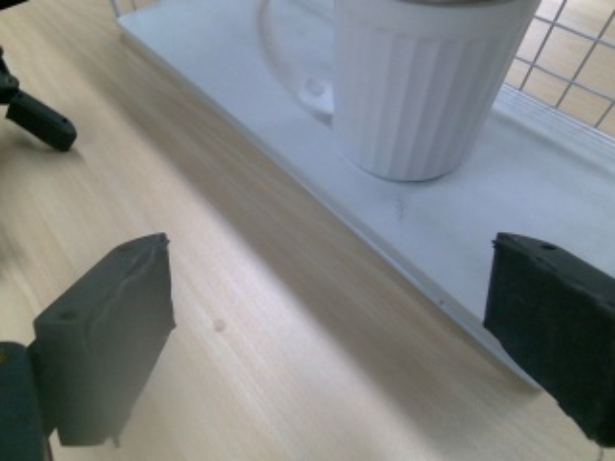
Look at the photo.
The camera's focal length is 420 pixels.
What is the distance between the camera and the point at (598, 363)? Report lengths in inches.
2.8 inches

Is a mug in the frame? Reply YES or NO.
YES

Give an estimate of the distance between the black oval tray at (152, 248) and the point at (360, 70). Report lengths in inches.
no black oval tray in view

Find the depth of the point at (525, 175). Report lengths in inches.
9.2 inches

